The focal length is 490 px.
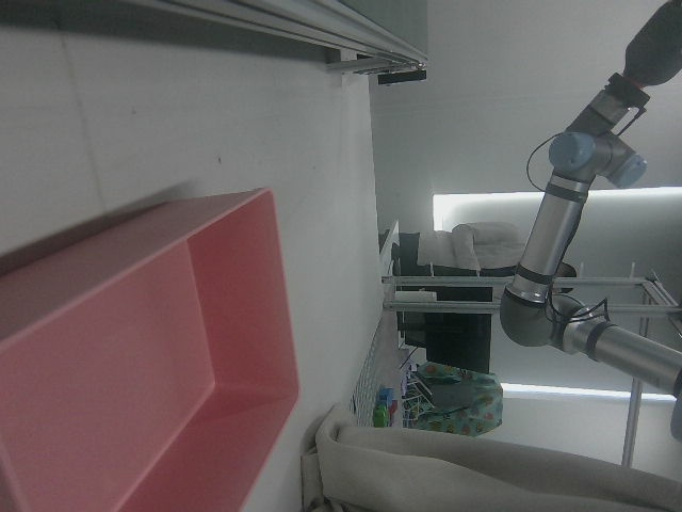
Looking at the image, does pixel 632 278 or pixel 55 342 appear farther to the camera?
pixel 632 278

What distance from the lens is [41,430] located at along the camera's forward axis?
336 millimetres

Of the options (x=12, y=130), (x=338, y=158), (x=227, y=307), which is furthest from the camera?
(x=338, y=158)

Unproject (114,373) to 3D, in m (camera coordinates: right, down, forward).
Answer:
(-0.190, 0.100, 0.408)

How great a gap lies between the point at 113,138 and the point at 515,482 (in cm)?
81.9

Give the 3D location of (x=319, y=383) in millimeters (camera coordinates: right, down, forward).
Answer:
(-48, 257, 972)

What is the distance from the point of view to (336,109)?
1.115m

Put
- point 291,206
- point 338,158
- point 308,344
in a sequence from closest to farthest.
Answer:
point 291,206 → point 308,344 → point 338,158

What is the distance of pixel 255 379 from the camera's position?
0.553 metres

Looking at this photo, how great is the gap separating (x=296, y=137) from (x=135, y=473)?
0.585 meters

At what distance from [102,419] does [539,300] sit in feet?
2.989

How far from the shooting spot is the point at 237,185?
631 mm

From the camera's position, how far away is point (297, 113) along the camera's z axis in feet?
2.817

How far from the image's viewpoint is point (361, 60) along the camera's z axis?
102.2 cm

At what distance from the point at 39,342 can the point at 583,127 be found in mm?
1060

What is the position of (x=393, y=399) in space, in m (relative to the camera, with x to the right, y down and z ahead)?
(0.188, 0.546, 1.843)

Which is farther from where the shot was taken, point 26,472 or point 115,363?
point 115,363

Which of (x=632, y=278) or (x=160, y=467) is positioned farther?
(x=632, y=278)

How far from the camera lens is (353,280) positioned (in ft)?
4.118

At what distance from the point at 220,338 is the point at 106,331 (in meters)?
0.160

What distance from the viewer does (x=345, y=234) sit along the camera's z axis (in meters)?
1.184

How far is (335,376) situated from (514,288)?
0.442 metres

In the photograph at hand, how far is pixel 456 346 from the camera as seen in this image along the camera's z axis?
241.1 cm
